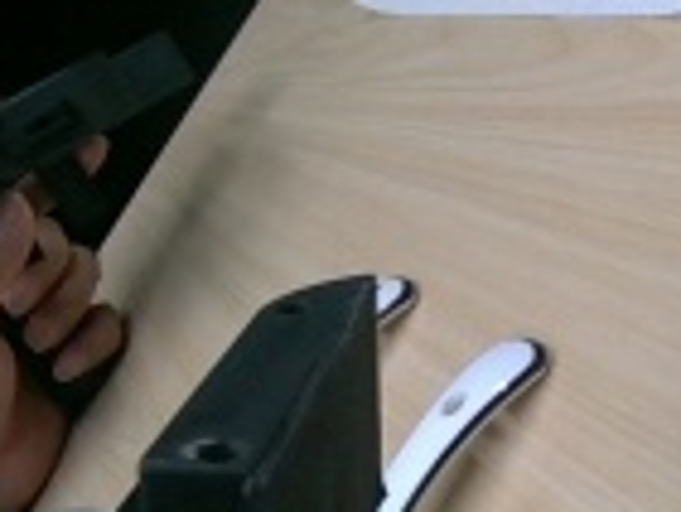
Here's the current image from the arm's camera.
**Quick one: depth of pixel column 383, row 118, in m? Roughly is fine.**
0.36

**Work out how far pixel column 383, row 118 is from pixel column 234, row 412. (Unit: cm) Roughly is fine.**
28

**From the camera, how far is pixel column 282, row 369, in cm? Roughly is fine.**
9

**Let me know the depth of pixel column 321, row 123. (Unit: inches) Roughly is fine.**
16

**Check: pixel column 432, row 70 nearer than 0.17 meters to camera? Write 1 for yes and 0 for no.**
0

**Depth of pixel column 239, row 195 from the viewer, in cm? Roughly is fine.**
45

